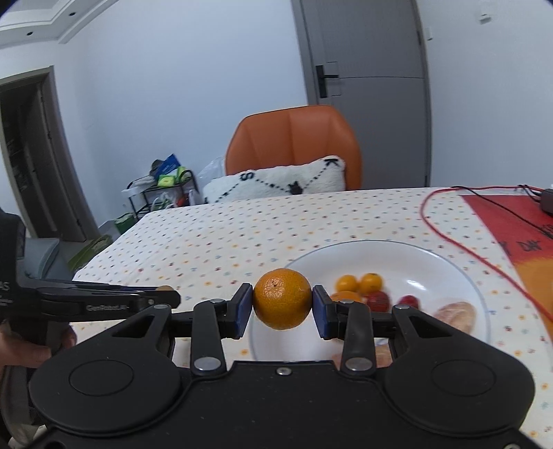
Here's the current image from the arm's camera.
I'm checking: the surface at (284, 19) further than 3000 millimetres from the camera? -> No
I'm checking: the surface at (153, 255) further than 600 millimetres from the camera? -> No
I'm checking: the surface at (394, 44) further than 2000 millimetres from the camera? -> No
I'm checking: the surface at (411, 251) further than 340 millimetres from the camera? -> No
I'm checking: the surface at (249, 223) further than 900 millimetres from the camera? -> No
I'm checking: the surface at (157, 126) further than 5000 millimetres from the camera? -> No
